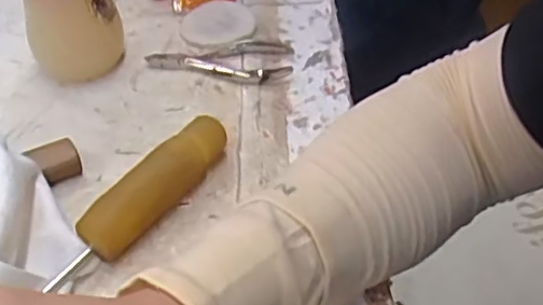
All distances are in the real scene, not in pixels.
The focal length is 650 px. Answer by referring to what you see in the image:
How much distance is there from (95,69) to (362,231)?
0.26 meters

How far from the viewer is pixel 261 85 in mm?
437

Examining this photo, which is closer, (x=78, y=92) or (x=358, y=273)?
(x=358, y=273)

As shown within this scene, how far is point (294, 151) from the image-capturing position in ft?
1.29

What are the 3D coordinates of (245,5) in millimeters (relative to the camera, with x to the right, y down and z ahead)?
(-22, -119, 521)

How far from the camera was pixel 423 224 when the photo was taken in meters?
0.30

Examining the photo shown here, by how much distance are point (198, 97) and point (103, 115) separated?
0.210 feet

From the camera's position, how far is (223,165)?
0.38 metres

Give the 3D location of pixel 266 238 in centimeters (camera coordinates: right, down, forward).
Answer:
(-0.2, 3.3, 24.6)

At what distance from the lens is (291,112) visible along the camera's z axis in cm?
42.1

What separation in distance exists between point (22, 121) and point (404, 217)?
257 mm

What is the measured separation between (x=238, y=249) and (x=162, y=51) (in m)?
0.27

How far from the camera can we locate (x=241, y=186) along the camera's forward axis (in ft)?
1.20

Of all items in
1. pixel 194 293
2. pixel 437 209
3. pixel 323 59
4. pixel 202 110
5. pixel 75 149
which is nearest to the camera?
pixel 194 293

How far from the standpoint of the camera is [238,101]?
0.43 m

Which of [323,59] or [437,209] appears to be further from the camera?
[323,59]

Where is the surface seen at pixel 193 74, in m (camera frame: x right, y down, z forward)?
(-0.055, -0.055, 0.452)

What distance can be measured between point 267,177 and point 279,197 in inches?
4.16

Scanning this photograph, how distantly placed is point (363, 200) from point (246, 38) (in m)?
0.23

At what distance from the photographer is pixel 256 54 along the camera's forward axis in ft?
1.54

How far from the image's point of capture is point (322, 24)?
19.83 inches

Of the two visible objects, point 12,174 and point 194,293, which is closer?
point 194,293

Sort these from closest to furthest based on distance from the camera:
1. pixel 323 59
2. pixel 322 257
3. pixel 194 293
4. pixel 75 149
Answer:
pixel 194 293, pixel 322 257, pixel 75 149, pixel 323 59
